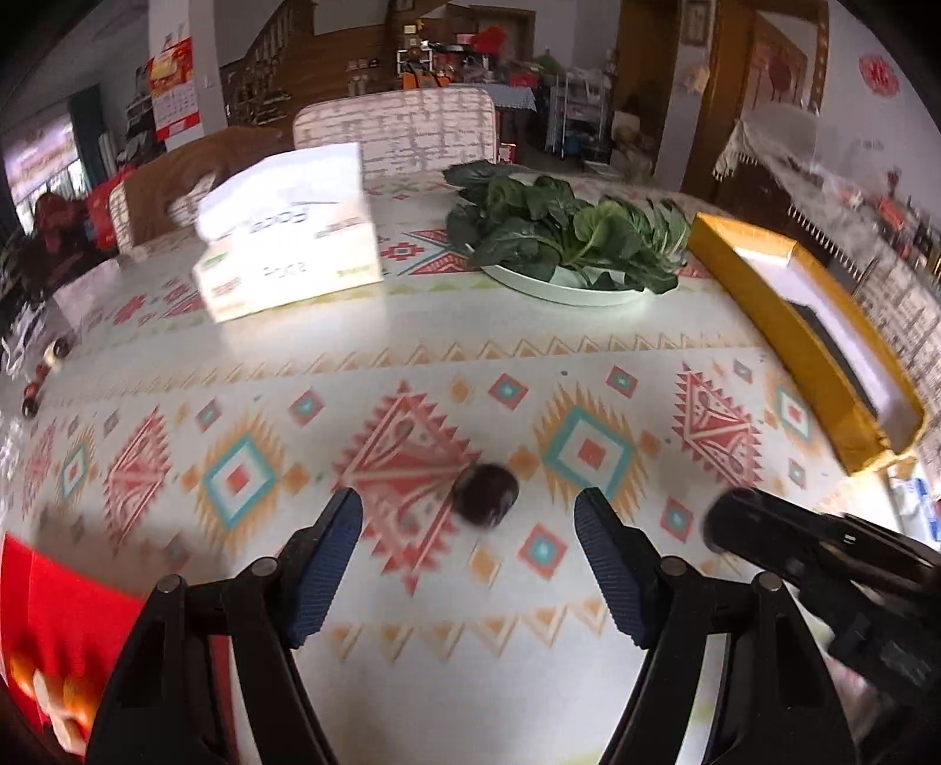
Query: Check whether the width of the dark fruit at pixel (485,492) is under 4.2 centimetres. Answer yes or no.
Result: Yes.
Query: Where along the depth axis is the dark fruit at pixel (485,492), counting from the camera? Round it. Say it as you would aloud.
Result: Fourteen centimetres.
